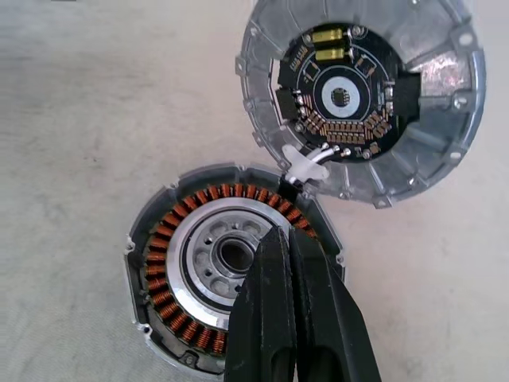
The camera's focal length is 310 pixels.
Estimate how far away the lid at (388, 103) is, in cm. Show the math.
True span ≈ 8.8 cm
Opposite edges: (244, 103), (483, 103)
Span in pixels = 483 − 244 = 239 px
Depth = focal length × true span / span in pixels = 310 × 8.8 / 239 = 11.4 cm
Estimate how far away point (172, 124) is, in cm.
20.1
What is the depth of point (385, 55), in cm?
10.1
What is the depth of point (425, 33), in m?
0.090
